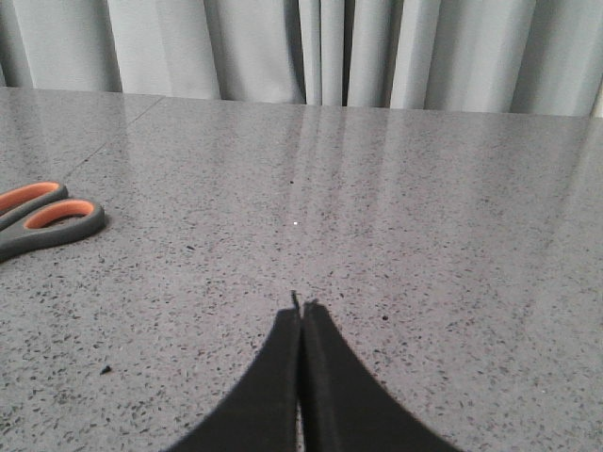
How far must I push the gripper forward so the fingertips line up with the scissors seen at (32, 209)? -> 7.4 in
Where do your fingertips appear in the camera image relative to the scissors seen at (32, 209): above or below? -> Below
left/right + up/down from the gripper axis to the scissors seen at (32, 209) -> Left 6.9 in, down 1.2 in
